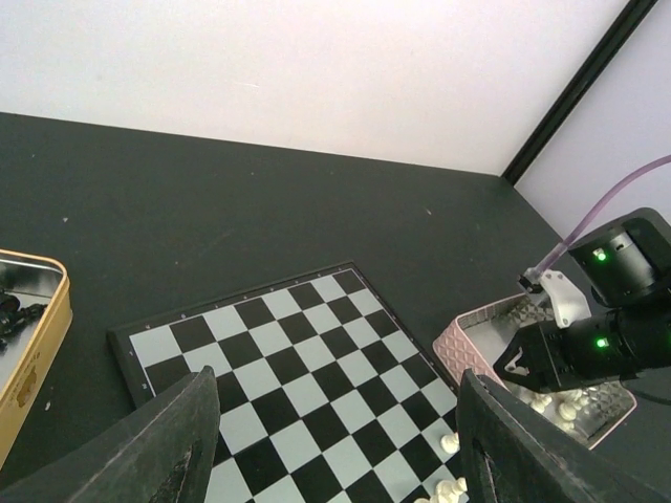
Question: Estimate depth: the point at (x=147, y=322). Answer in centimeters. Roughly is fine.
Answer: 36 centimeters

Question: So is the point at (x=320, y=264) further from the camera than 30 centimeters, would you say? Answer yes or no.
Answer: yes

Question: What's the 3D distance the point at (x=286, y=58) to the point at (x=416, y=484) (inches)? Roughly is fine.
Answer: 22 inches

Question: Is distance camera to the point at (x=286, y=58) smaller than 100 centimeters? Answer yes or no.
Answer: yes

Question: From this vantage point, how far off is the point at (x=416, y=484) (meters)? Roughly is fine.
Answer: 0.34 meters

